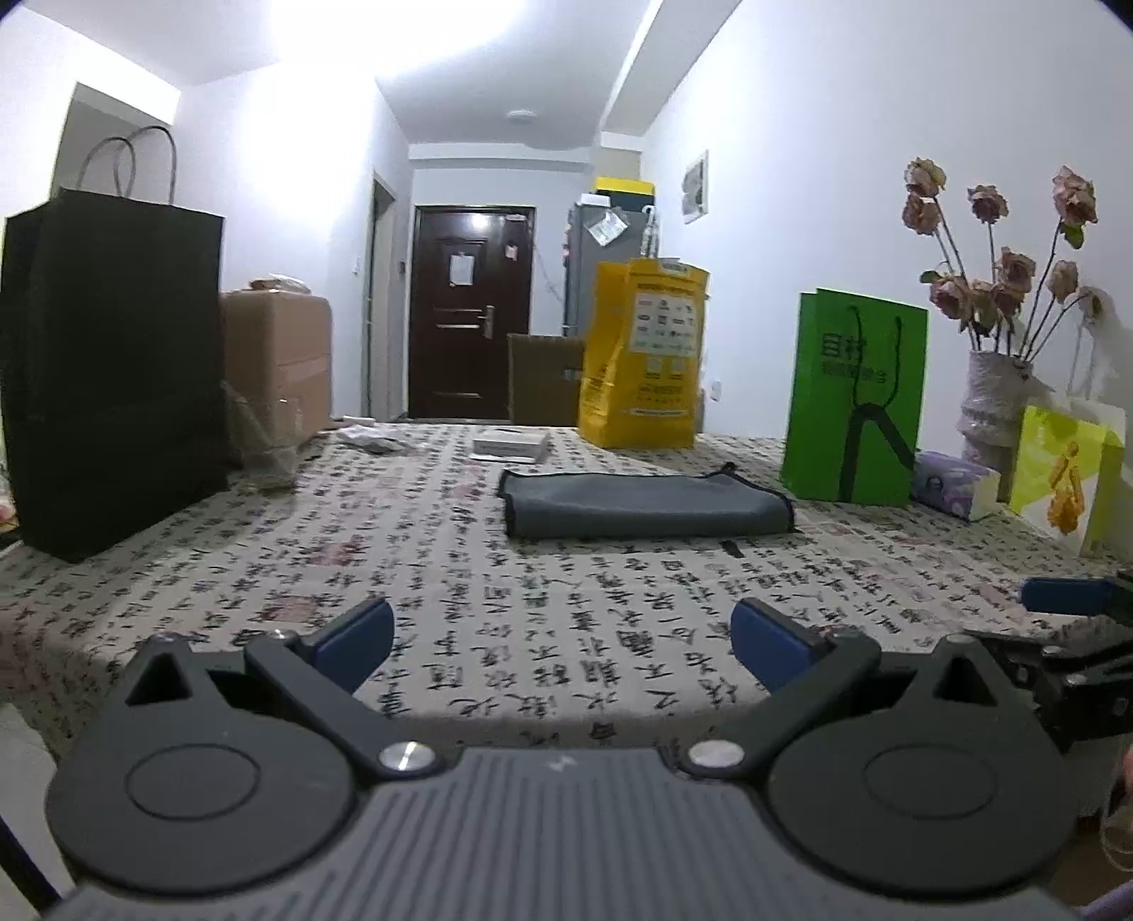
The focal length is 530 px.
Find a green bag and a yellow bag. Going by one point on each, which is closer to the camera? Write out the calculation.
Green bag: pixel (859, 359), depth ~ 57.9 cm
Yellow bag: pixel (643, 343), depth ~ 79.0 cm
Compare the depths: 57.9 < 79.0
Closer to the camera: green bag
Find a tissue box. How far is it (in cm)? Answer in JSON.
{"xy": [957, 487], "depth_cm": 56.3}
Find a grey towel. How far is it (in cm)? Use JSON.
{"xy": [615, 506], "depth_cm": 51.4}
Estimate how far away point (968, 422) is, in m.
0.69
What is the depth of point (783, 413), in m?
1.65
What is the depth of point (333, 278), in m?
2.80
